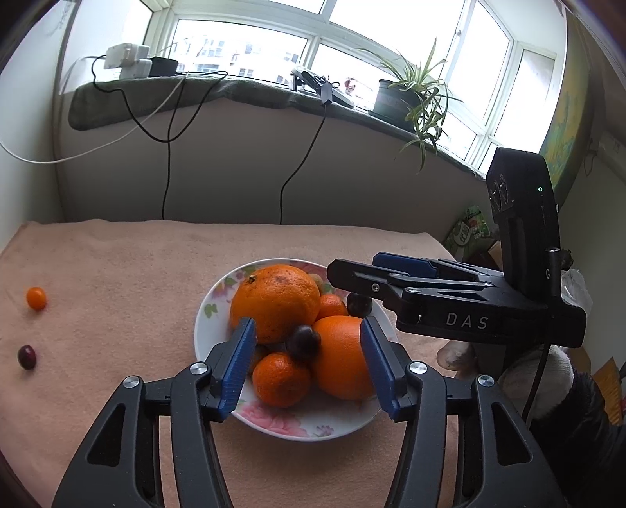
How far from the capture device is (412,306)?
0.105 m

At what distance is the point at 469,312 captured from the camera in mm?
92

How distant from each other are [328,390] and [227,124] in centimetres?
40.4

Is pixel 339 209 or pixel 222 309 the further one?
pixel 339 209

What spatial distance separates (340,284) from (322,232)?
0.235 metres

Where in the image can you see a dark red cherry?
[26,356]

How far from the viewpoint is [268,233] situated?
33.7 cm

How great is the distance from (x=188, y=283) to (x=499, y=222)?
285 mm

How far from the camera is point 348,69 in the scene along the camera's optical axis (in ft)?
3.134

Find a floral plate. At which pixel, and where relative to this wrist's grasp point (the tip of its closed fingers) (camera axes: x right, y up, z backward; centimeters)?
[204, 313], offset (-8.4, -0.8, -4.8)

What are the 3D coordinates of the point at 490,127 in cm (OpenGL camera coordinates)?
(153.8, 111.6, -136.1)

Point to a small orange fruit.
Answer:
(36, 298)

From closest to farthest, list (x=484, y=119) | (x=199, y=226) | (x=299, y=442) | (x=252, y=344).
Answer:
(x=252, y=344) → (x=299, y=442) → (x=199, y=226) → (x=484, y=119)

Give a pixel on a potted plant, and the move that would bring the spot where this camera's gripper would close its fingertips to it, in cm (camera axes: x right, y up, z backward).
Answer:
(411,94), offset (23.0, 40.4, -27.6)

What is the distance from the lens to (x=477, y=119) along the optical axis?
1.314 m

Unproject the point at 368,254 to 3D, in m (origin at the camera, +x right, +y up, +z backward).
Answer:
(0.095, 0.008, -0.371)

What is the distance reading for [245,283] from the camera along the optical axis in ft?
0.609

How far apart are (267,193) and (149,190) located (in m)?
0.233

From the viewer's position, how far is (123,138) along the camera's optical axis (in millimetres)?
284

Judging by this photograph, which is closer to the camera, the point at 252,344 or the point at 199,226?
the point at 252,344

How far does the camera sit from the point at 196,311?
0.208m
